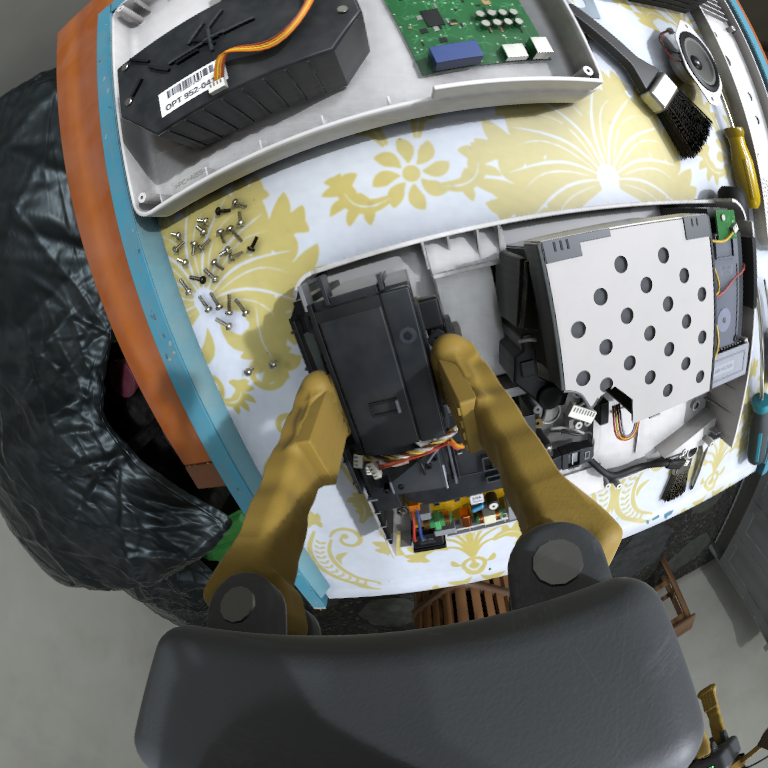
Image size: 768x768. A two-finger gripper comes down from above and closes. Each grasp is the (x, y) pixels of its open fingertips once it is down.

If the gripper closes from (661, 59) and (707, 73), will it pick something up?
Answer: Yes

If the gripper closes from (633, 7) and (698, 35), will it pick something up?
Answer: No

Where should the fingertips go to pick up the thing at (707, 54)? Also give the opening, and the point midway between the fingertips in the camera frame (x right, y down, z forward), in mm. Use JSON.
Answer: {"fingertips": [[666, 23], [701, 114]], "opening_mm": 90, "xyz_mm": [239, -251, 100]}

